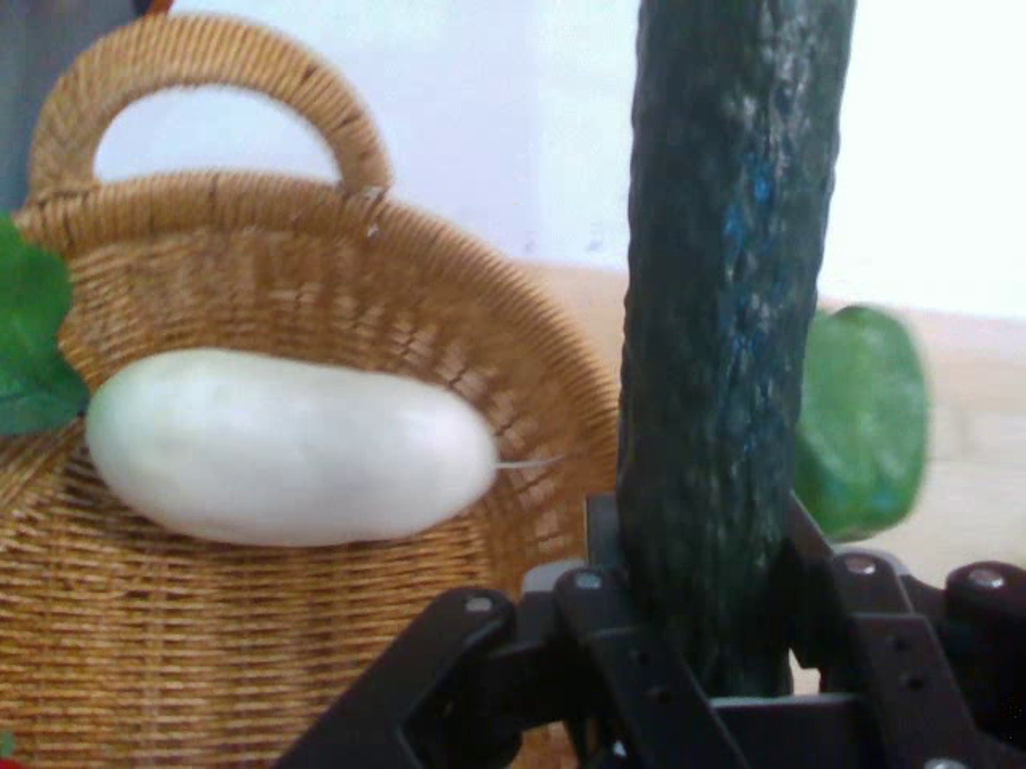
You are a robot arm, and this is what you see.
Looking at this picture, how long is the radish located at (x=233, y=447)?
About 127 mm
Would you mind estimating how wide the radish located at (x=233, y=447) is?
About 59 mm
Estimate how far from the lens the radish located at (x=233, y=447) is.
About 293 mm
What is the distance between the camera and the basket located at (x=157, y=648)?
About 317 mm
